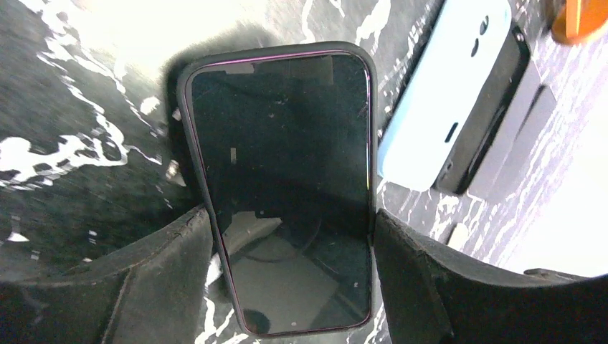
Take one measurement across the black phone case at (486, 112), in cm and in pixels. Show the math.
Real size: about 15.2 cm
Edges: (448, 192), (524, 37)
Size in pixels = sqrt((524 - 448)^2 + (192 - 37)^2) = 173 px
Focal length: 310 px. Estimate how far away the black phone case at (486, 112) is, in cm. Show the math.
Depth = focal length * real size / size in pixels = 310 * 15.2 / 173 = 27.2 cm
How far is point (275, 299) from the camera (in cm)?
15.8
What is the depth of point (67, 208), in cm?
11.3
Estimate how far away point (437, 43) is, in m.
0.20
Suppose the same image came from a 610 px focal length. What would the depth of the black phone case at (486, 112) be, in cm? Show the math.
Depth = focal length * real size / size in pixels = 610 * 15.2 / 173 = 53.6 cm
